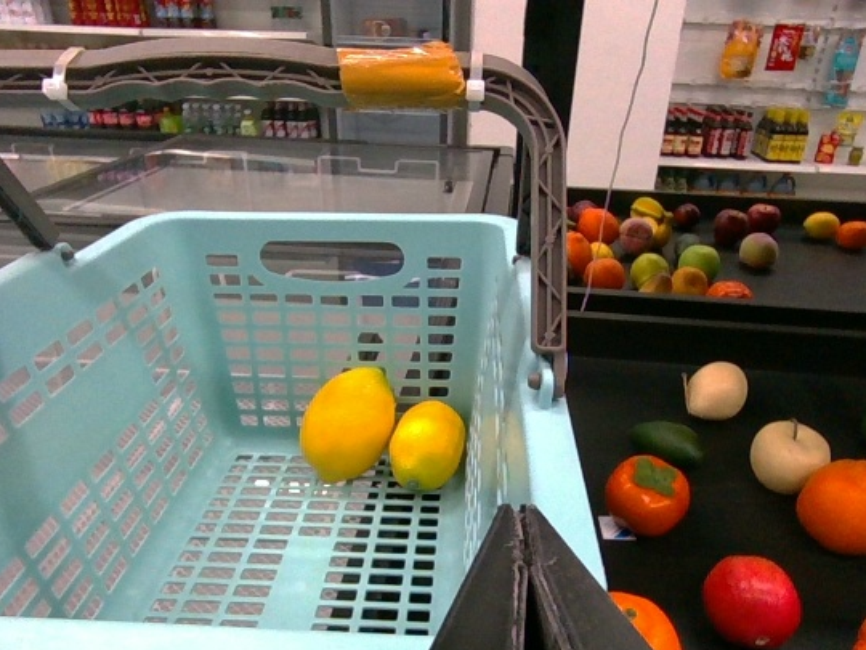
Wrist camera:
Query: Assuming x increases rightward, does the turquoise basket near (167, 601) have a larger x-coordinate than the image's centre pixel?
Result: No
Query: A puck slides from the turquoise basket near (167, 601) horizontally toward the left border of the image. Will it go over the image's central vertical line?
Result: No
